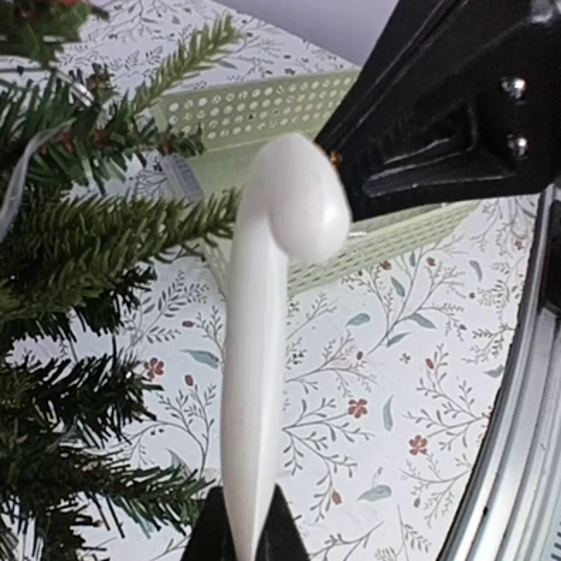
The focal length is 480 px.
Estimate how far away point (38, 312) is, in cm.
13.2
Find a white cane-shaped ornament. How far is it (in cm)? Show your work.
Location: (295, 211)
Endpoints: (224, 496), (312, 144)
Apparent size = sqrt((312 - 224)**2 + (496 - 144)**2) = 363 px
True size ~ 6.1 cm
Depth = focal length * true size / apparent size = 480 * 6.1 / 363 = 8.1 cm
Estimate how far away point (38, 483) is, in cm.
16.0
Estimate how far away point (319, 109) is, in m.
0.538
